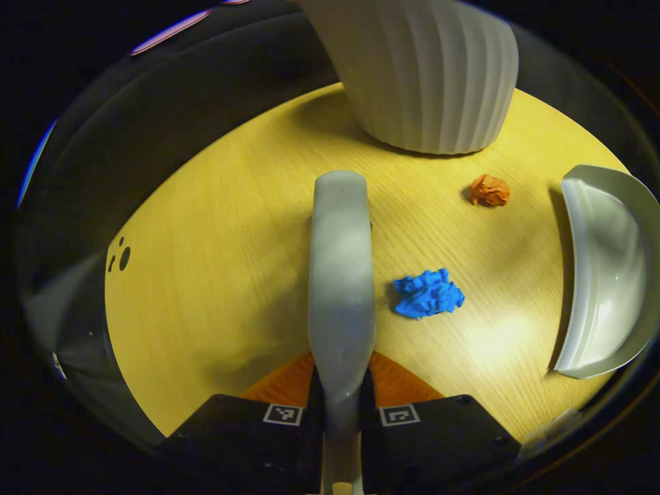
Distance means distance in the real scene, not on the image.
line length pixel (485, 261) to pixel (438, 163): 0.124 meters
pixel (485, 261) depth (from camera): 0.143 meters
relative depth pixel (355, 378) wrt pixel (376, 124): -0.094 meters
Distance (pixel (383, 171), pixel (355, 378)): 0.202 meters
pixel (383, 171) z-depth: 0.205 meters
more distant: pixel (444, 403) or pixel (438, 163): pixel (438, 163)
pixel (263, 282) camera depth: 0.185 meters
